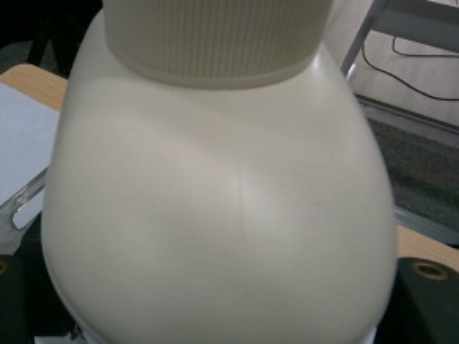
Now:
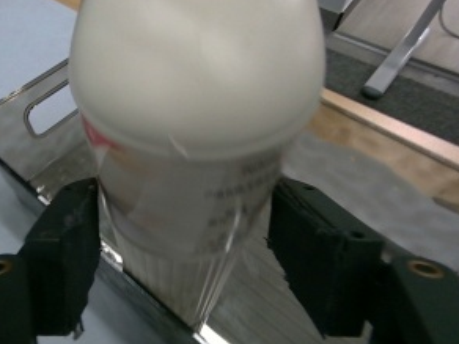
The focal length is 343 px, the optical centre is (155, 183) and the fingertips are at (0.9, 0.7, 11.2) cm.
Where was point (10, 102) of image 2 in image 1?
out of view
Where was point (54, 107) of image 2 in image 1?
[31, 207]
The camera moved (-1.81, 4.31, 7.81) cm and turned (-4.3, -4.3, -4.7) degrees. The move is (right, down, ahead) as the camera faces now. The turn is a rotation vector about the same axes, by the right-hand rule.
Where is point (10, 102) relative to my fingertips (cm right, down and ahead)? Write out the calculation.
Match in image 1: out of view, so can't triangulate
Depth by eye ≈ 20.9 cm
Right of the camera = (x − centre x) × depth / focal length = (10 − 155) × 20.9 / 343 = -8.8 cm
Down from the camera = (y − centre y) × depth / focal length = (102 − 183) × 20.9 / 343 = -4.9 cm
From the fingertips = (right, down, depth) − fingertips = (-8.8, -4.9, 20.9) − (0.9, 0.7, 11.2) = (-9.7, -5.6, 9.7) cm
If I closed now, would that point be between the fingertips? no
